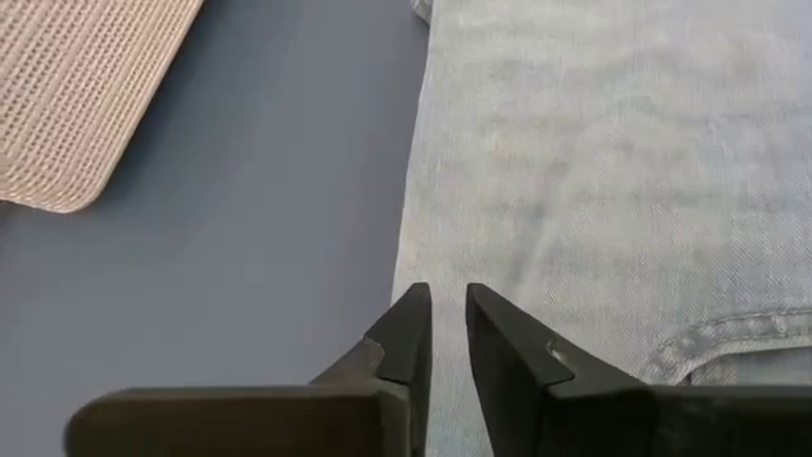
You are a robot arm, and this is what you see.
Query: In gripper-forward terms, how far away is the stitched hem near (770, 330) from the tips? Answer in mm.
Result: Approx. 38 millimetres.
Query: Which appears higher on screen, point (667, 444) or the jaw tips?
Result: The jaw tips.
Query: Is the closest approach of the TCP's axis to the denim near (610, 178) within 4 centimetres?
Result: No.
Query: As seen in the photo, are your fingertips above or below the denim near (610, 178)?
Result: Below.
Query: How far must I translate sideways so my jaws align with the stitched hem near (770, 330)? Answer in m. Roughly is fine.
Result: 0.13 metres right.
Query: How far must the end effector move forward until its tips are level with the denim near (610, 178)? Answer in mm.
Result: Approx. 90 millimetres.
